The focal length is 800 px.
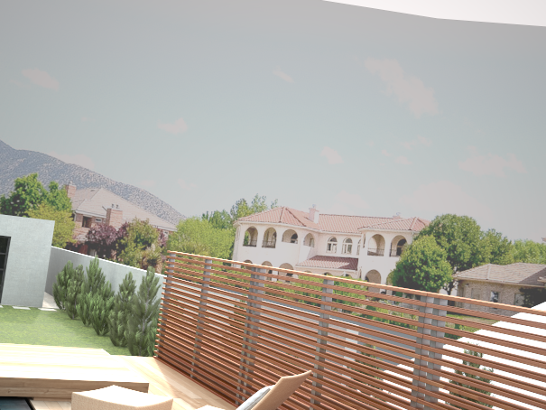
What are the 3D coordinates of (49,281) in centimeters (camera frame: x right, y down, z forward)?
(-869, 295, 3131)

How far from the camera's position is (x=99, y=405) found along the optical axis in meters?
8.01

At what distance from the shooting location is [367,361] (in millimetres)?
7310

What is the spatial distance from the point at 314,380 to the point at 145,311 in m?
9.41

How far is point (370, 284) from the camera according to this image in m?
7.43

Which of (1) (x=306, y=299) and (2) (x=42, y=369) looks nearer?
(1) (x=306, y=299)

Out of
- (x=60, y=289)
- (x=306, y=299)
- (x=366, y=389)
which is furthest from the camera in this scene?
(x=60, y=289)

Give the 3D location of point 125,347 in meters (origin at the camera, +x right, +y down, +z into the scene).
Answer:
(-3.38, 3.26, 18.59)

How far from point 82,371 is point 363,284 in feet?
13.1

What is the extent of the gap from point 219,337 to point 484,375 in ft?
17.9

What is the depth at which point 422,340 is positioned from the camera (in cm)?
667

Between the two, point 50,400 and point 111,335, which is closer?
point 50,400

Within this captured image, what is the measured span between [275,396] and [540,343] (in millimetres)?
8805

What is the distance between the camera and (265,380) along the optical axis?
9284mm

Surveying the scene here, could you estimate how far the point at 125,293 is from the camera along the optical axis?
60.9 feet

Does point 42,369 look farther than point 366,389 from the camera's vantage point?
Yes

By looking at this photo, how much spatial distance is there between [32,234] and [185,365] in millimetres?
15144

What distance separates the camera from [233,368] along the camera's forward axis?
1010cm

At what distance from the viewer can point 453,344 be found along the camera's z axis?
6.23 meters

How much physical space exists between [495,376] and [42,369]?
573cm

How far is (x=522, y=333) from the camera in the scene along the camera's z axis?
556cm

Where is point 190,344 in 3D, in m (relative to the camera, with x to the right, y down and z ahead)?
(-1.19, 2.02, 11.74)

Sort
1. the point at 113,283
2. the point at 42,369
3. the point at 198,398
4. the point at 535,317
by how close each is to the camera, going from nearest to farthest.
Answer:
1. the point at 42,369
2. the point at 198,398
3. the point at 535,317
4. the point at 113,283
